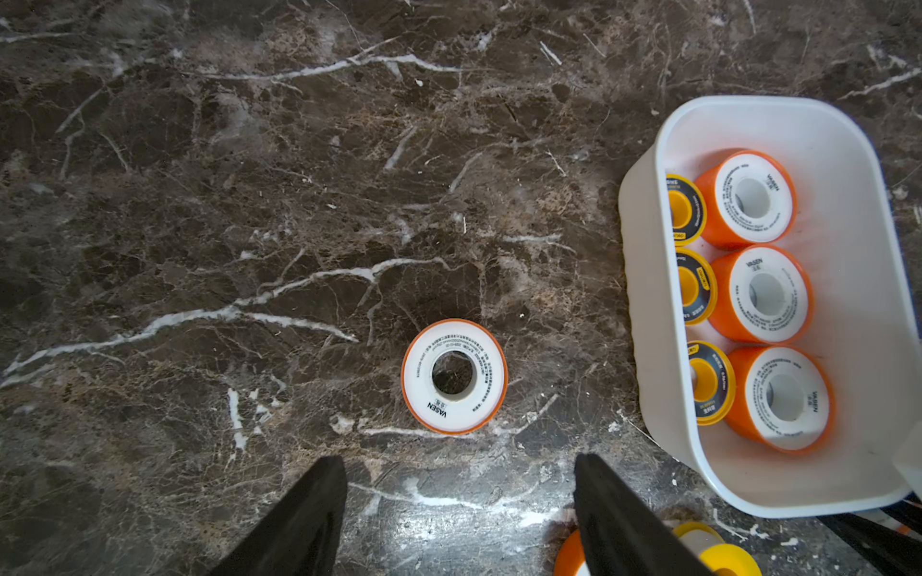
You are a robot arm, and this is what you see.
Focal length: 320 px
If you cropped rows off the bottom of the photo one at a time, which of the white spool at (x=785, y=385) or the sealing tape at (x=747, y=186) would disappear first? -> the white spool
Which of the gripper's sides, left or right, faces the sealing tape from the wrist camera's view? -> right
